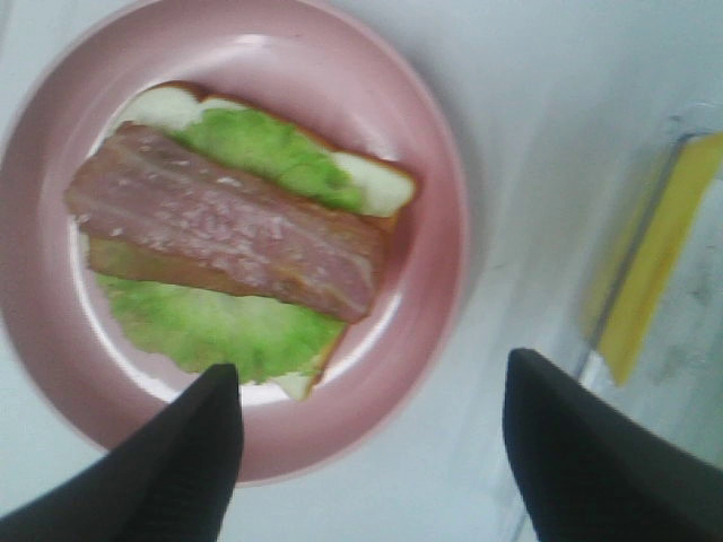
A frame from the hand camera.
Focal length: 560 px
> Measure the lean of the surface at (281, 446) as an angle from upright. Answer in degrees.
34 degrees
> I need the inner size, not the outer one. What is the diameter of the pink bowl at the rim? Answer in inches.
8in
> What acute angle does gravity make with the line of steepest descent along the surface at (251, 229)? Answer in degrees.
86 degrees
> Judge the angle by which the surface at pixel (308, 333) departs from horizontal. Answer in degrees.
7 degrees
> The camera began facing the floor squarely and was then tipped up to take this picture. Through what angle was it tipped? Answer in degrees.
10 degrees
